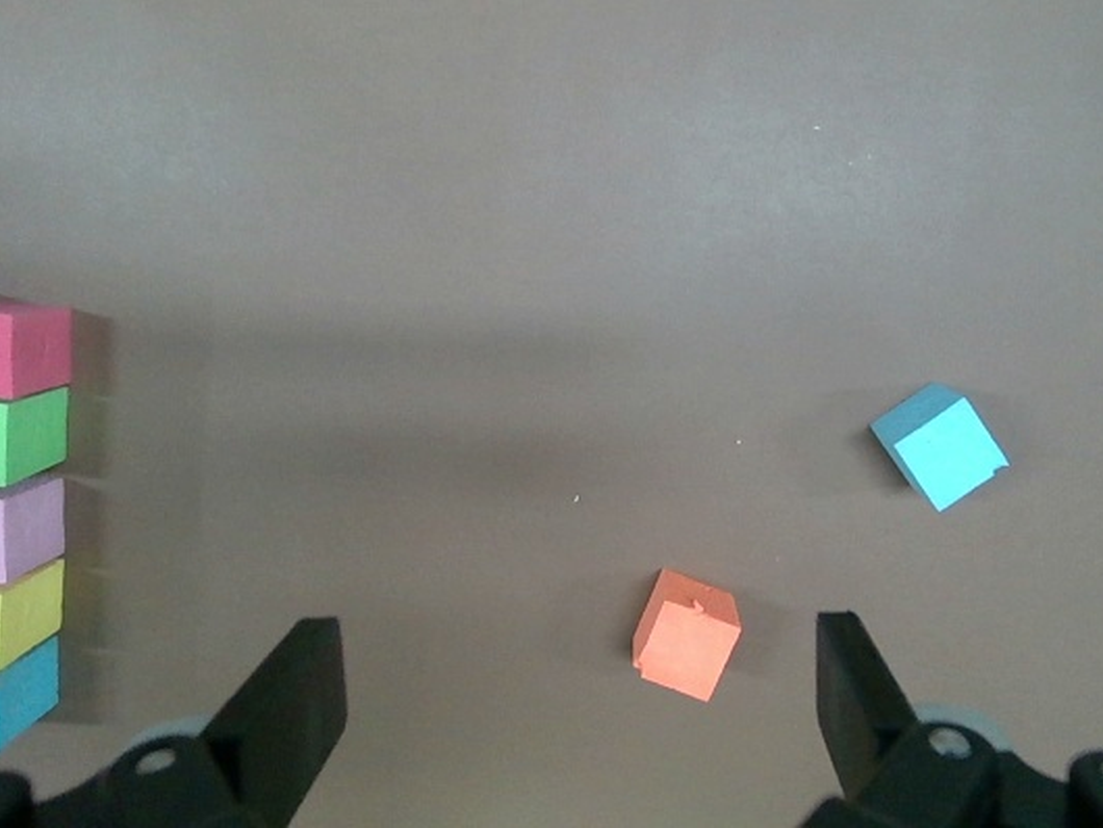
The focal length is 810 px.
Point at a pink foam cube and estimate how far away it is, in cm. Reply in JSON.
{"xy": [13, 525], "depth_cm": 57.9}
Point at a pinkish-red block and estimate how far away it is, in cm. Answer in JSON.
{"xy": [17, 344], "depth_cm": 55.3}
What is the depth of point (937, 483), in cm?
55.3
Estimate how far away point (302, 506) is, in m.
0.623
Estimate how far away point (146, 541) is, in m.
0.629
